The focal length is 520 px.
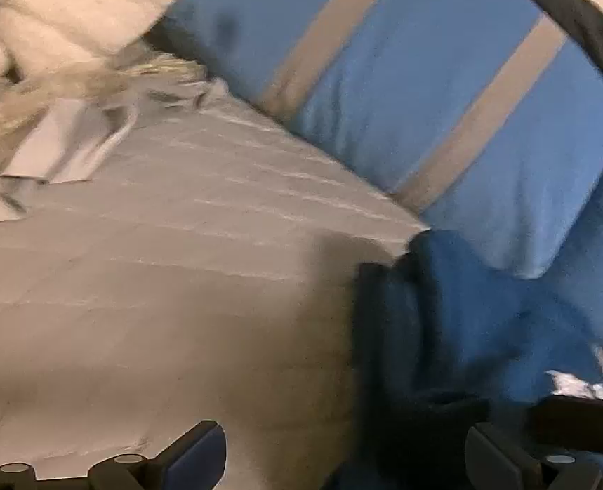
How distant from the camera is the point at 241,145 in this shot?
53.1cm

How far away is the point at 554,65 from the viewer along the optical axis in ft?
1.80

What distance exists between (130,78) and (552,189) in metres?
0.48

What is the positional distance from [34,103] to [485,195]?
47.6 centimetres

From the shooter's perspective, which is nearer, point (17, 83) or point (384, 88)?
point (17, 83)

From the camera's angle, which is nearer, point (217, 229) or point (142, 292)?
point (142, 292)

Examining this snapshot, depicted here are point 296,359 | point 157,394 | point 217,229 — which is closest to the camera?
point 157,394

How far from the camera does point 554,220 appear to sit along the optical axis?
0.58 m

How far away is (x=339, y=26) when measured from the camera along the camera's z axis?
0.54 meters

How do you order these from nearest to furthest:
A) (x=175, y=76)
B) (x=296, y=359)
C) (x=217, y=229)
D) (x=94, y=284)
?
(x=94, y=284), (x=296, y=359), (x=217, y=229), (x=175, y=76)

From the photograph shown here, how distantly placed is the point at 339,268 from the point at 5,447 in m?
0.31

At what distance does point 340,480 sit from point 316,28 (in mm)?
464

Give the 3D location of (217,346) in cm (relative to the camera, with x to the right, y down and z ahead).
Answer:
(-4.9, 5.8, 29.4)

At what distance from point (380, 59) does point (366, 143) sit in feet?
0.32

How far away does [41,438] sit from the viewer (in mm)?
196

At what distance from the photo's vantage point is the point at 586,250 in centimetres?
59.2

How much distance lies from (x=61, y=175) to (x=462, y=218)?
1.452 ft

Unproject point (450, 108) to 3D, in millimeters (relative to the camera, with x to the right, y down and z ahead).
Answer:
(163, -156, 554)

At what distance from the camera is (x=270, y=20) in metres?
0.54

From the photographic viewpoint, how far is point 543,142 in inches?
22.11

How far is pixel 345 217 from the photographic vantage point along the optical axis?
20.61 inches

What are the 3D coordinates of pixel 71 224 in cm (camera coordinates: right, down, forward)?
(-14.4, -1.6, 30.5)

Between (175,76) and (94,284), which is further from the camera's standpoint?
(175,76)
